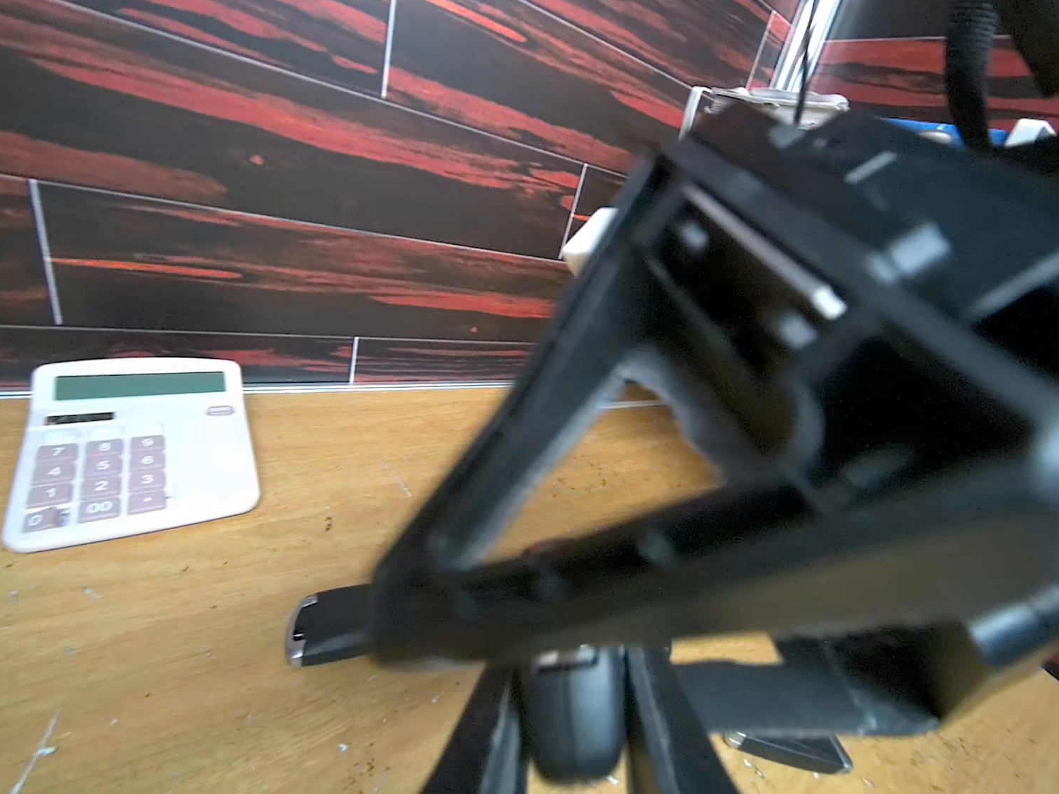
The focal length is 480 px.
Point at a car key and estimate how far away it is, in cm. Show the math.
Location: (574, 736)
Edges: (528, 717), (624, 713)
Span in pixels = sqrt((624 - 528)^2 + (717 - 713)^2) = 96 px
Actual span ≈ 1.4 cm
Distance = focal length * actual span / span in pixels = 480 * 1.4 / 96 = 7.0 cm
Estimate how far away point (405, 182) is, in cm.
47.4
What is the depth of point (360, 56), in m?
0.41
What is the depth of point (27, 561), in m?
0.26
